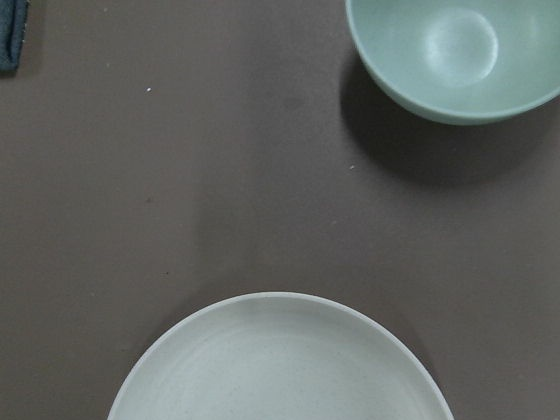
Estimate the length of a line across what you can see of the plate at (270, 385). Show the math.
True span ≈ 15.3 cm
Edges: (122, 386), (436, 386)
Apparent span = 436 − 122 = 314 px
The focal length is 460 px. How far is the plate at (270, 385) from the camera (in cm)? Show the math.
Distance from the camera = focal length × true span ÷ apparent span = 460 × 15.3 ÷ 314 = 22.4 cm
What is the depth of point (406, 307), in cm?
24.5
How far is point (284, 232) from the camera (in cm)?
25.6
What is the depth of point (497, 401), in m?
0.236
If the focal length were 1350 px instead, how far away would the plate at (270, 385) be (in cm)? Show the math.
Distance from the camera = focal length × true span ÷ apparent span = 1350 × 15.3 ÷ 314 = 65.8 cm
